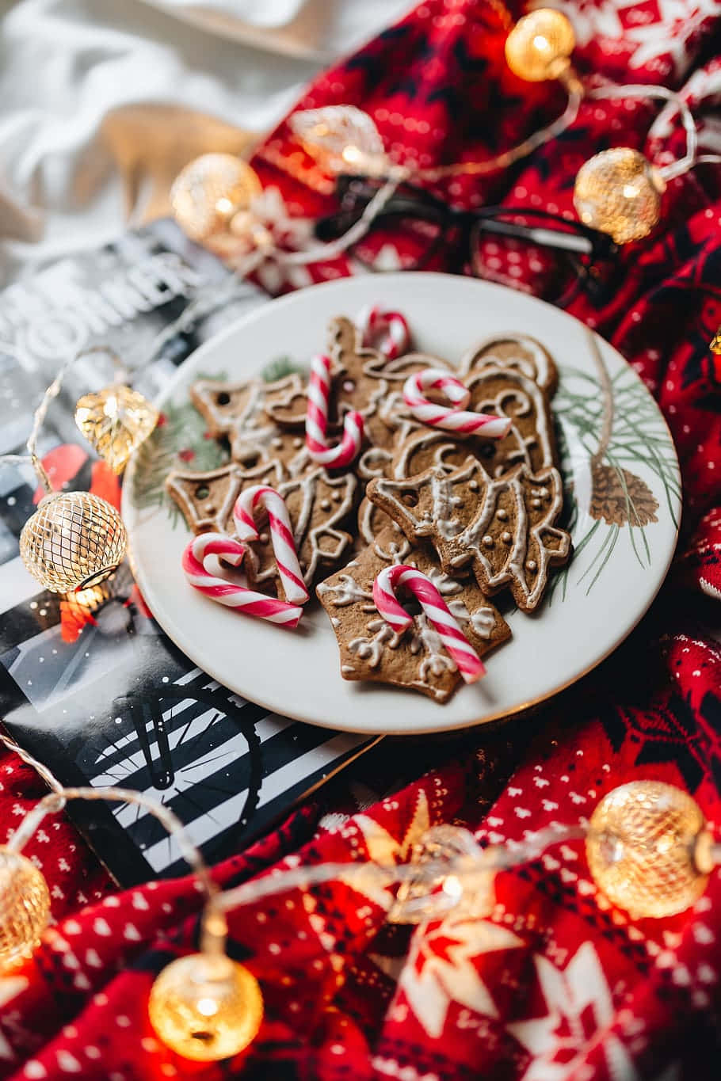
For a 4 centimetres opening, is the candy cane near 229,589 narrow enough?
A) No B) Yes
B) Yes
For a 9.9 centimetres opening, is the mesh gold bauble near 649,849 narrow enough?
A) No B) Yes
B) Yes
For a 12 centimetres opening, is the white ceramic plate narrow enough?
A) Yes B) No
B) No
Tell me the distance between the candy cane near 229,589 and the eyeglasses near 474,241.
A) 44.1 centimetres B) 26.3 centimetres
B) 26.3 centimetres
